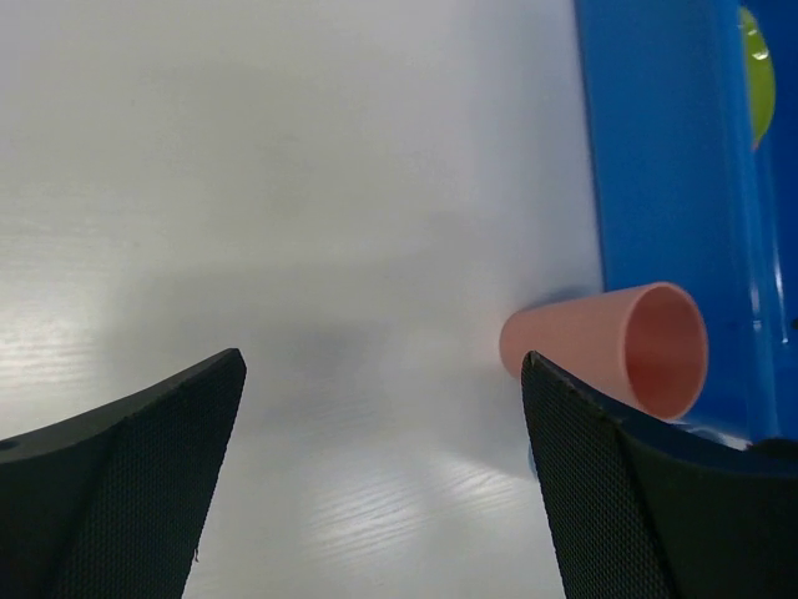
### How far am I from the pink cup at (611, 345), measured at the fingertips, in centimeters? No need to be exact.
19 cm away.

